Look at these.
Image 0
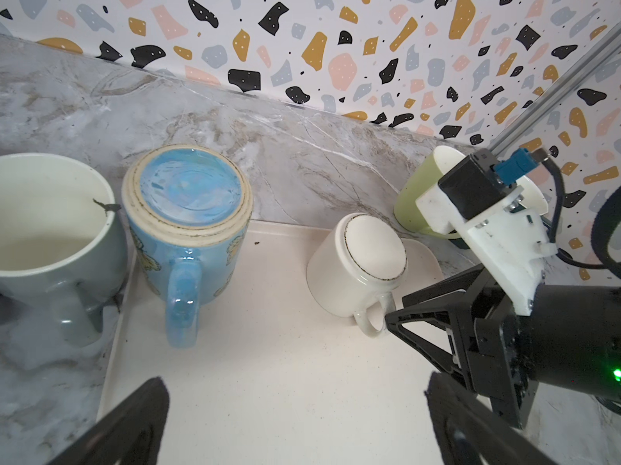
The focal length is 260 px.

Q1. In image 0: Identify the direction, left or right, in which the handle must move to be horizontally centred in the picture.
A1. right

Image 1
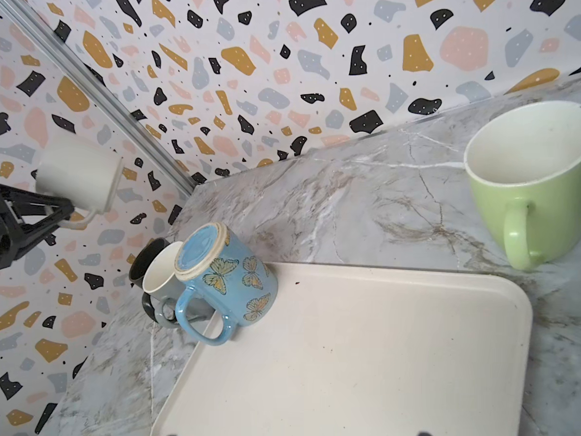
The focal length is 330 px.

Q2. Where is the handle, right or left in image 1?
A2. right

